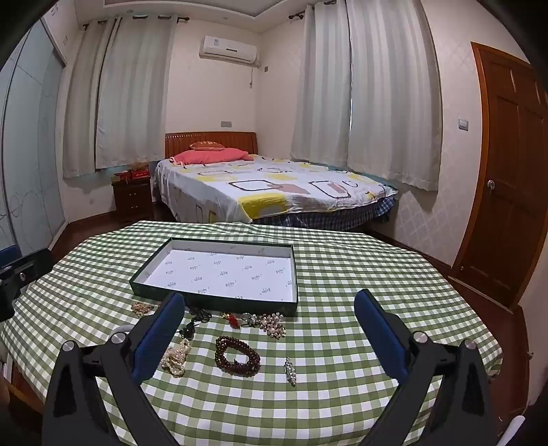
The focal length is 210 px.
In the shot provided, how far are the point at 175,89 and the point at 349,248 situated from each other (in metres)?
2.790

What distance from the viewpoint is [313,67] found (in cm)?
173.8

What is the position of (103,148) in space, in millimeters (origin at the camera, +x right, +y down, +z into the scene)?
(-1862, -979, 1685)

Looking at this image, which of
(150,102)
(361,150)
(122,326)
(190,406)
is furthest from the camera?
(150,102)

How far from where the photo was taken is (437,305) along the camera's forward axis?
13.54 inches

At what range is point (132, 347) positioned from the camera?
61 mm

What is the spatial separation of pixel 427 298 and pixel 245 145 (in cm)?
301.5

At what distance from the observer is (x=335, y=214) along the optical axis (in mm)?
1108

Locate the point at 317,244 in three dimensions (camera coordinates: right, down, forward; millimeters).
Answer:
(142, 27, 590)

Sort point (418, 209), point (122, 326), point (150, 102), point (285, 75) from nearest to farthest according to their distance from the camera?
point (122, 326) < point (418, 209) < point (150, 102) < point (285, 75)

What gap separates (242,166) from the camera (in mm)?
1882

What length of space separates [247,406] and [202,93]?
10.147 feet

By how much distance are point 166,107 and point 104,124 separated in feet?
2.740

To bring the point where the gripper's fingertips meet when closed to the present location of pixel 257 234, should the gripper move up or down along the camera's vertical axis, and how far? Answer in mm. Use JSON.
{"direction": "up", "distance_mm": 40}

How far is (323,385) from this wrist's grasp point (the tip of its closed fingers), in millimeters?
204

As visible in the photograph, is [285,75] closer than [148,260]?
No

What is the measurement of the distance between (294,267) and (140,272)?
33.5 centimetres

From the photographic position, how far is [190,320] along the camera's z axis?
32.7cm

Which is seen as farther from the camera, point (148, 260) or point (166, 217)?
point (166, 217)

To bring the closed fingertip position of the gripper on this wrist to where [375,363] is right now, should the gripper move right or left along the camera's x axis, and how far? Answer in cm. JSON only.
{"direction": "right", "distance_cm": 16.4}

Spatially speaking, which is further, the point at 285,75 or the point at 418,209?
the point at 285,75

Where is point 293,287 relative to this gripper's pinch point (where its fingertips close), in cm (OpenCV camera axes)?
(5.0, 6.8, 28.4)

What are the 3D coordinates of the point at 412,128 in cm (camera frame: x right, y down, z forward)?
(113.4, -83.3, 119.2)

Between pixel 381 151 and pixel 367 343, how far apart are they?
5.485 feet

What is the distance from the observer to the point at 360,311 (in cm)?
10.0

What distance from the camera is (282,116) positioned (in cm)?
244.7

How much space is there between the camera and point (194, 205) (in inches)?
45.15
